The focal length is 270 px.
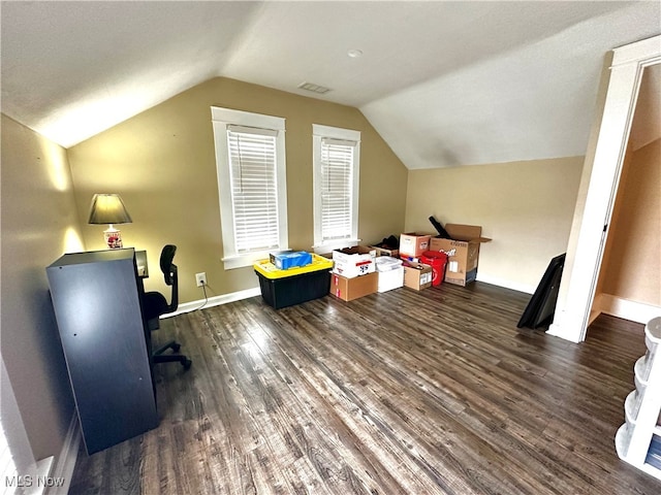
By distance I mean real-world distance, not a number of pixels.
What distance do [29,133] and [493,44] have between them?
323 cm

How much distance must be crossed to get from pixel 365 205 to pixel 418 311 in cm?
196

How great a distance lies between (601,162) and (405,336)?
6.93ft

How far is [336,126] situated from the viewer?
3721 mm

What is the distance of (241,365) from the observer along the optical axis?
2092mm

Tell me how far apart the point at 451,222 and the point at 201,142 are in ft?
11.9

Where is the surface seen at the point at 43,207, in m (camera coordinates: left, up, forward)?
(1.70, 0.24, 1.58)

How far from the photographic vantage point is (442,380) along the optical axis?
1919mm

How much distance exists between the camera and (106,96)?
1.70 meters

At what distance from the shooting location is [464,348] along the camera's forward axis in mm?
2301

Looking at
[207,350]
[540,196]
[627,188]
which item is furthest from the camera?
[540,196]

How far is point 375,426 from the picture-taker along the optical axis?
154 cm

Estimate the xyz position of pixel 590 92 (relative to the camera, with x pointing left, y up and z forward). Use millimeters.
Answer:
(-2284, 1367, 2334)

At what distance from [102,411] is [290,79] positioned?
10.3ft

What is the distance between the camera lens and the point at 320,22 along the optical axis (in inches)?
71.9

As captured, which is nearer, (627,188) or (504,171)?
(627,188)

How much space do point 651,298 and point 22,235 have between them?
4.96 metres

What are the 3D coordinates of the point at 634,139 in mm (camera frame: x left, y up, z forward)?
(-2791, 990, 2436)

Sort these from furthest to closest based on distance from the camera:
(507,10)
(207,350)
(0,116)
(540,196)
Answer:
(540,196)
(207,350)
(507,10)
(0,116)

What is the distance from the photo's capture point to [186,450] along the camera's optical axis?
1413 millimetres

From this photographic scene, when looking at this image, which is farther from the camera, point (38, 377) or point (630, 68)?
point (630, 68)

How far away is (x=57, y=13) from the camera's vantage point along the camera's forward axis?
80 centimetres

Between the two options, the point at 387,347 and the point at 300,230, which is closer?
the point at 387,347
